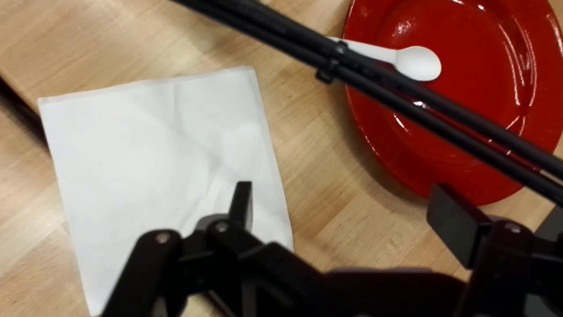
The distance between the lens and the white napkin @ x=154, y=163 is 10.2in.
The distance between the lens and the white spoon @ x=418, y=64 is 12.3in.
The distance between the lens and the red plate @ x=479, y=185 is 12.6in.
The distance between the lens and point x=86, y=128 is 9.8in.
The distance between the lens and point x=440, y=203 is 5.9in.
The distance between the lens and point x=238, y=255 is 3.7in.
